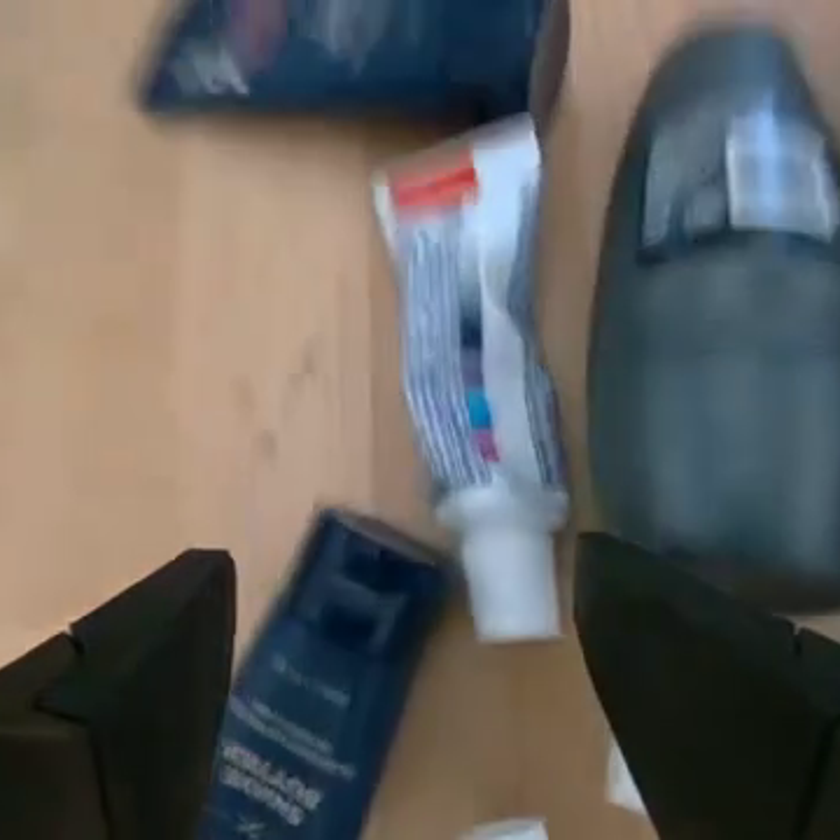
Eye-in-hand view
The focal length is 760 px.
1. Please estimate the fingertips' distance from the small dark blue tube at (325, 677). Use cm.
3.8 centimeters
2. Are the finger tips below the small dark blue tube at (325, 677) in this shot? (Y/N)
N
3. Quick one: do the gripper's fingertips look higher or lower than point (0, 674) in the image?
higher
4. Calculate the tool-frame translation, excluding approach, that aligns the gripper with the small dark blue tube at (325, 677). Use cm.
left 1.1 centimeters, down 3.3 centimeters
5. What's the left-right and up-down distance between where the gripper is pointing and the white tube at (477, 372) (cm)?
right 1.4 centimeters, up 2.1 centimeters
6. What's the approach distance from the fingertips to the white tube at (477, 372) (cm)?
2.6 centimeters
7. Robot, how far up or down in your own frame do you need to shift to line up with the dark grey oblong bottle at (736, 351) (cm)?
up 2.9 centimeters
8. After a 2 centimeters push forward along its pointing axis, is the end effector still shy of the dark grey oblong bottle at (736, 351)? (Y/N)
N
